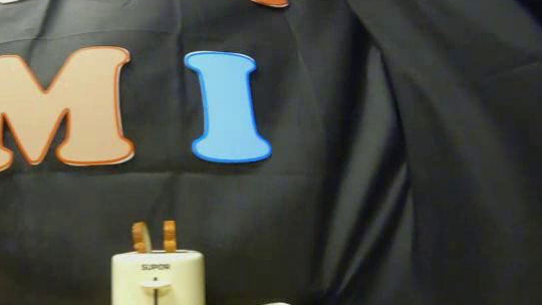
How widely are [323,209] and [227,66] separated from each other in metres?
0.438

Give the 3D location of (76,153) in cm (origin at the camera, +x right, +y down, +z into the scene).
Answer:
(-39.0, -1.6, 57.5)

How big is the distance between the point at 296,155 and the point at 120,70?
0.450 meters

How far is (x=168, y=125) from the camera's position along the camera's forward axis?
2.210ft

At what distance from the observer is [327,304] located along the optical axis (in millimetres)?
696

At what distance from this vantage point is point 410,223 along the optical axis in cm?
71.2

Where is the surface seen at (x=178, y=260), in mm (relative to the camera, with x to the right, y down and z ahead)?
(-118, 160, 383)

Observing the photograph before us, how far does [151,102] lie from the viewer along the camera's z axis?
67.6 centimetres

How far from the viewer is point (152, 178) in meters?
0.627

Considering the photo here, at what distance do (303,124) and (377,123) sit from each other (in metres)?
0.200

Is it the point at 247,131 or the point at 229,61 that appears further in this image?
the point at 229,61

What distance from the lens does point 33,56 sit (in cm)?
60.0

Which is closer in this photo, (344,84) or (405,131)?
(405,131)

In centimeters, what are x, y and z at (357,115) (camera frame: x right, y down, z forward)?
(23.0, -11.7, 82.3)

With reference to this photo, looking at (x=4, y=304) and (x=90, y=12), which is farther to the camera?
(x=90, y=12)

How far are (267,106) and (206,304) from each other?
1.737 ft

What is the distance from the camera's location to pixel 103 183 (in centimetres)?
58.4

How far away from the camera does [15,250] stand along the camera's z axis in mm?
476

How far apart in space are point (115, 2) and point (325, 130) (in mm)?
665

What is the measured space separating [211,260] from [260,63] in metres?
0.560

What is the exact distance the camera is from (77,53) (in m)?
0.641
